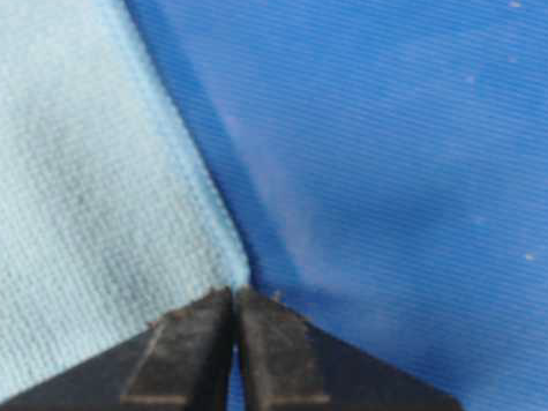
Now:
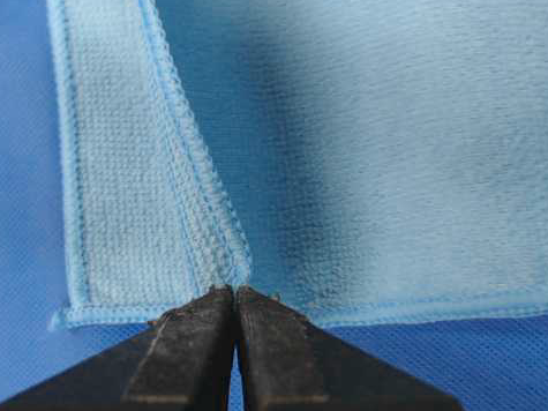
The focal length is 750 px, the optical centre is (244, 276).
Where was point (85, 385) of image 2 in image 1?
on the gripper
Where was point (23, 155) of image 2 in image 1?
out of view
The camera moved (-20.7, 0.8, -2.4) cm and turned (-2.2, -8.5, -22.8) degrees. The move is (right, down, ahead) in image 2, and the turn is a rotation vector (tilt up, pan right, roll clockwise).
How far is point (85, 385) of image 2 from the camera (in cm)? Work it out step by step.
Same point in image 1: it moves with the camera, so can't triangulate
Estimated depth ≈ 9.2 cm
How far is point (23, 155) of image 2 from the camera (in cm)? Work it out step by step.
Same point in image 1: out of view, so can't triangulate
Estimated depth ≈ 22.5 cm
